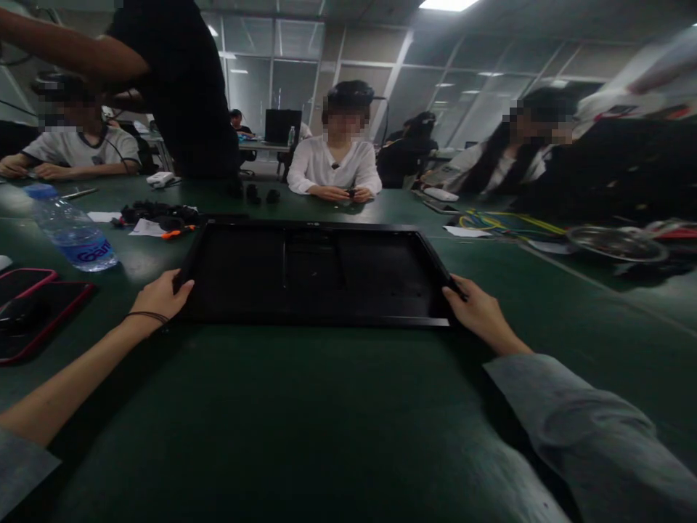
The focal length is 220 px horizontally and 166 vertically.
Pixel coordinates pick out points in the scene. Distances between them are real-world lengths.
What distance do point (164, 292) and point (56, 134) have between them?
1712mm

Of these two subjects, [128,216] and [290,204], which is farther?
[290,204]

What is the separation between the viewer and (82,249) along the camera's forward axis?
0.276m

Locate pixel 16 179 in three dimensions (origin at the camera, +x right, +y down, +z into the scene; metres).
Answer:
(-1.412, -0.482, 0.587)

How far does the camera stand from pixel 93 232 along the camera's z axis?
0.285 m

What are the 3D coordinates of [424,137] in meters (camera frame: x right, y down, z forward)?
(0.695, -1.631, 2.561)

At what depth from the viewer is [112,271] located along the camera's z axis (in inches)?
13.04

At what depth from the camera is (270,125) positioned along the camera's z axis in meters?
2.698

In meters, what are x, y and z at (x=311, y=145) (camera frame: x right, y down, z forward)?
(-0.183, -0.739, 1.076)

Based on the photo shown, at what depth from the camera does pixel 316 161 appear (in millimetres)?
1142

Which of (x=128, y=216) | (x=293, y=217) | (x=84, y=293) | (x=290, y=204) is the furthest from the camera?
(x=290, y=204)

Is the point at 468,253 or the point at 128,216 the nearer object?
the point at 128,216

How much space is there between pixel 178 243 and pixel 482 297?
61.1cm

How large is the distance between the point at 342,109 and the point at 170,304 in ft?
4.016

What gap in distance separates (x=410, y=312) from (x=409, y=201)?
89.1 centimetres

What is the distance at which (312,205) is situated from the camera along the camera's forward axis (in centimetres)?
91.3

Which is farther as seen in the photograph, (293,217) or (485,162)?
(485,162)

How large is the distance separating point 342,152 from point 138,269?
115.9 cm

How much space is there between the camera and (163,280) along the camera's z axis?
271 mm

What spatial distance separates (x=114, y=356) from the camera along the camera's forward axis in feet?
0.577

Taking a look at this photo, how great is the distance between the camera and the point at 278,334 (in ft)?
0.993

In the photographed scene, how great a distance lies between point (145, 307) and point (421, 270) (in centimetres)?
48.3

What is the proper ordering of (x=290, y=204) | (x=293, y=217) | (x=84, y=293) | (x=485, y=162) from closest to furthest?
(x=84, y=293)
(x=293, y=217)
(x=290, y=204)
(x=485, y=162)
